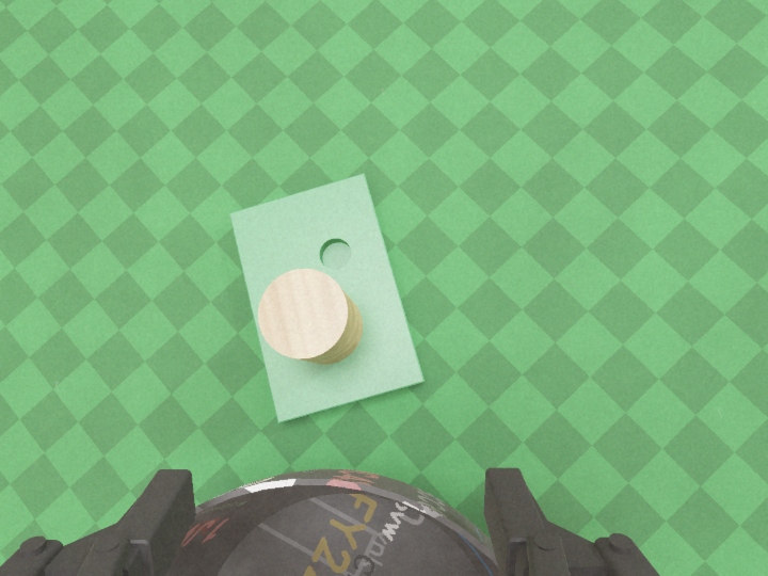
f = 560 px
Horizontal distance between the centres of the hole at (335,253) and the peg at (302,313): 3.0 cm
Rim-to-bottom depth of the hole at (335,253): 0.7 cm
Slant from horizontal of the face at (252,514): 66 degrees
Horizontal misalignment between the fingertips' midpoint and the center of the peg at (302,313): 5.3 cm
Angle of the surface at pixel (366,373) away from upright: 90 degrees
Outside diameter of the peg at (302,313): 2.9 cm
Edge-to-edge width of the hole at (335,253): 1.3 cm
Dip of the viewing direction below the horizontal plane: 79 degrees
